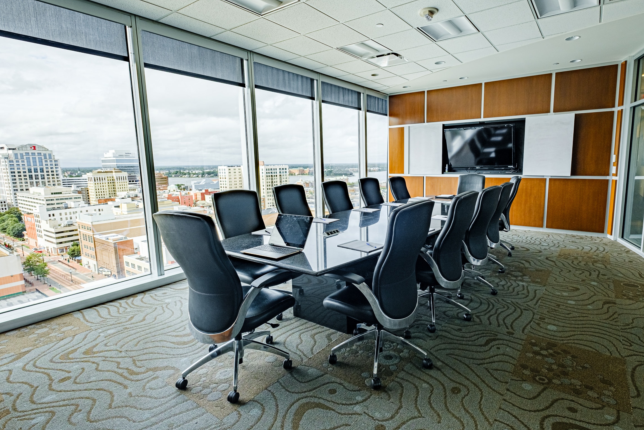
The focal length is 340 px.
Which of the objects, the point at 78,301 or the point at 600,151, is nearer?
the point at 78,301

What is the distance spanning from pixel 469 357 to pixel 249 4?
12.5 feet

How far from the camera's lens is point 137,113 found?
3.89 m

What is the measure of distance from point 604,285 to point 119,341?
4830 millimetres

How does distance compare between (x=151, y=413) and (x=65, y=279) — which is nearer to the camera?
(x=151, y=413)

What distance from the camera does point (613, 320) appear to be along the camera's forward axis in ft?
9.55

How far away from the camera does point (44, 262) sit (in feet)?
11.1

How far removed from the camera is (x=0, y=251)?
10.3ft

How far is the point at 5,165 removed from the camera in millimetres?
3126

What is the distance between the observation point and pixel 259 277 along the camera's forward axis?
2205 mm

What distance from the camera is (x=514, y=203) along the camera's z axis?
6826mm

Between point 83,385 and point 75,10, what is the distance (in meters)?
3.30

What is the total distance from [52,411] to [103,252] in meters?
2.08

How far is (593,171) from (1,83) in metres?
8.17

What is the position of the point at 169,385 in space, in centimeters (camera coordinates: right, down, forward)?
(-97, 108, 224)

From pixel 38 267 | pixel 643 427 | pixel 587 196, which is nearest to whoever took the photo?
pixel 643 427

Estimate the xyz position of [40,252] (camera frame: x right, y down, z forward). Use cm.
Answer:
(-266, 35, 335)

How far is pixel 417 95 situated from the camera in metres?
7.83

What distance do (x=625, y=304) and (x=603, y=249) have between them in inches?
96.4

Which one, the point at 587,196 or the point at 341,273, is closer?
the point at 341,273

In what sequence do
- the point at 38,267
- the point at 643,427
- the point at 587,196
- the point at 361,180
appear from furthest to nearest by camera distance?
the point at 587,196 > the point at 361,180 > the point at 38,267 > the point at 643,427

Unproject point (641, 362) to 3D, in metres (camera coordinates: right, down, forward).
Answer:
(2.19, 1.01, 2.31)

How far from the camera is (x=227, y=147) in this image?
492 centimetres
